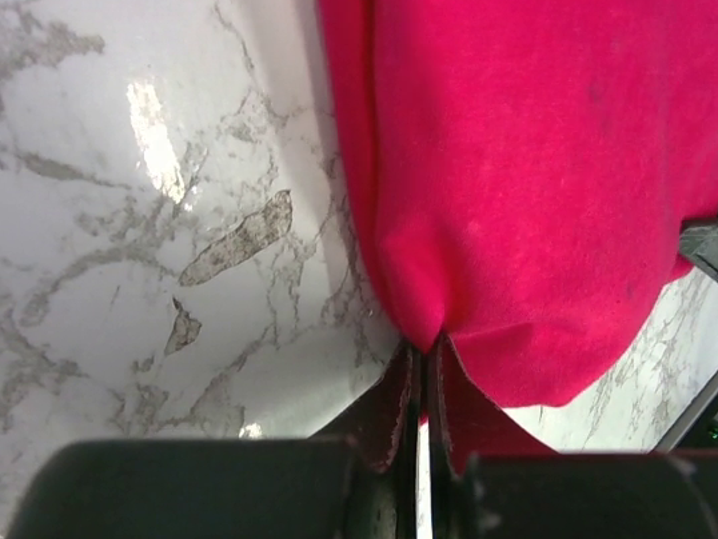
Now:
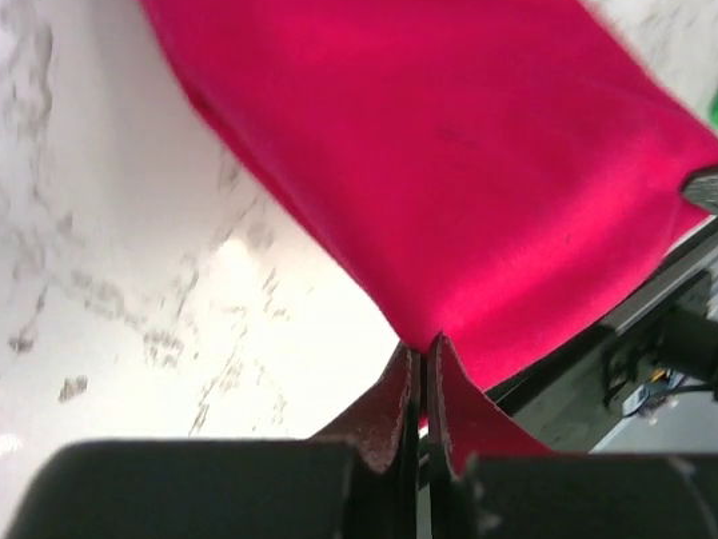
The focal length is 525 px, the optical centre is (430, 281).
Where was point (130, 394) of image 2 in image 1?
out of view
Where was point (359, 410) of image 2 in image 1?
on the gripper
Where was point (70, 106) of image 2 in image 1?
hidden
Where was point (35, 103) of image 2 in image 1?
hidden
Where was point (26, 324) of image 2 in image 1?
out of view
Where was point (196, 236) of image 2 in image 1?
out of view
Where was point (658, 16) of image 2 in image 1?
out of view
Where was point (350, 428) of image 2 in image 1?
on the gripper
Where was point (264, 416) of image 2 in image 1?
out of view
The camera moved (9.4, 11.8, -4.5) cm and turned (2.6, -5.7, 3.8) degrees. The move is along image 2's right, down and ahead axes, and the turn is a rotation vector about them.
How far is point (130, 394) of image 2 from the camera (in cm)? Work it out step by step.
In image 1: out of view, so can't triangulate
Estimated depth: about 21.4 cm
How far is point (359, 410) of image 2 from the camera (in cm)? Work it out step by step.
In image 1: it moves with the camera, so can't triangulate
Estimated depth: about 9.1 cm
